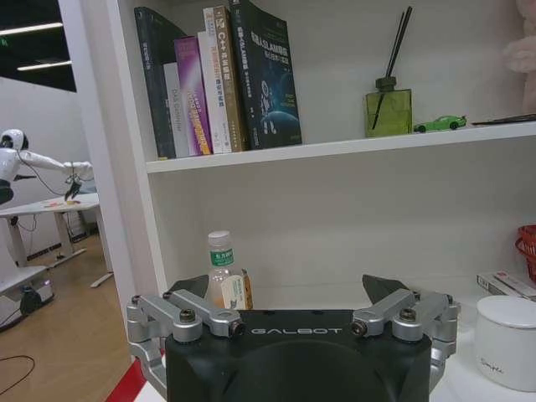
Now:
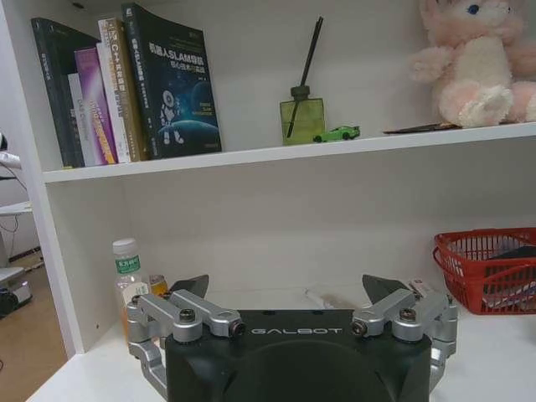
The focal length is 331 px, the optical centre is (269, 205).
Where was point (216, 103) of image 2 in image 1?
[297, 95]
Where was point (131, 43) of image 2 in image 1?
[236, 31]
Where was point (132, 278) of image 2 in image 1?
[227, 271]
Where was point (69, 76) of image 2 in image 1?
[165, 66]
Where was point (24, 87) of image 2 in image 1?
[131, 76]
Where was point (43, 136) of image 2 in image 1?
[144, 125]
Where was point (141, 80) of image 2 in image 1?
[245, 69]
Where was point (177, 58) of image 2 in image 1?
[269, 48]
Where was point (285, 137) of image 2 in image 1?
[368, 129]
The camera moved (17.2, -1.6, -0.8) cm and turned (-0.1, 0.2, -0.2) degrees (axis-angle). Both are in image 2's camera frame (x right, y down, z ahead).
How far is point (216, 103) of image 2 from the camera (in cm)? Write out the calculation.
In image 1: (297, 95)
Lens distortion: small
Without the rotation = (297, 95) rotated by (0.1, -0.2, 0.2) degrees = (296, 94)
Disparity in x = 296 - 216 = 80 px
Pixels from centre = 296 - 269 = 27 px
Depth = (focal length · move right - pixels from centre · move ahead) / disparity = (331 · 17.2 - 27 · (-0.8)) / 80 = (5693.2 - (-21.6)) / 80 = 5714.8 / 80 = 71.4 cm
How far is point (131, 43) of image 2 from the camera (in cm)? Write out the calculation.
In image 1: (236, 31)
Lens distortion: small
Without the rotation = (236, 31) rotated by (0.1, -0.2, 0.2) degrees = (235, 30)
Disparity in x = 235 - 131 = 104 px
Pixels from centre = 235 - 269 = -34 px
Depth = (focal length · move right - pixels from centre · move ahead) / disparity = (331 · 17.2 - (-34) · (-0.8)) / 104 = (5693.2 - 27.2) / 104 = 5666 / 104 = 54.5 cm
